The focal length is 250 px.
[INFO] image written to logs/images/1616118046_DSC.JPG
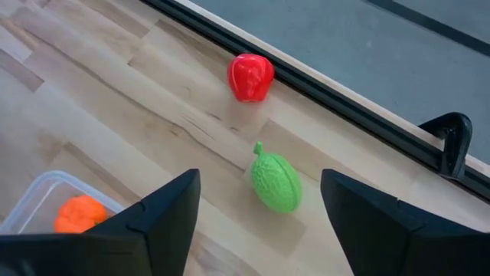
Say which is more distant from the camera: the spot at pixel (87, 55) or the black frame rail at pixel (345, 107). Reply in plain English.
Of the pair the spot at pixel (87, 55) and the black frame rail at pixel (345, 107), the one farther out is the spot at pixel (87, 55).
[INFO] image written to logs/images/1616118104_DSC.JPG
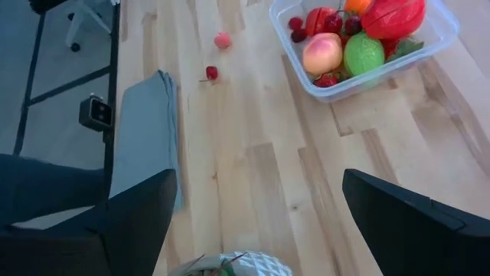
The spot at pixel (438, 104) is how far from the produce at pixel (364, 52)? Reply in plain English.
The direct distance between the produce at pixel (364, 52) and the spot at pixel (438, 104) works out to 110 mm.
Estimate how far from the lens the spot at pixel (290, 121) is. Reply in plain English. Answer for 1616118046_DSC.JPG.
The camera sees the spot at pixel (290, 121) at a depth of 327 mm.
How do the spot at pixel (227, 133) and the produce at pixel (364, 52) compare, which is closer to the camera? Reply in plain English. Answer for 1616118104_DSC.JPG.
Depth-wise, of the spot at pixel (227, 133) and the produce at pixel (364, 52), the nearer is the produce at pixel (364, 52).
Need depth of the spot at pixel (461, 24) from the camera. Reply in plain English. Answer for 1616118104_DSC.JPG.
The spot at pixel (461, 24) is at a depth of 321 mm.
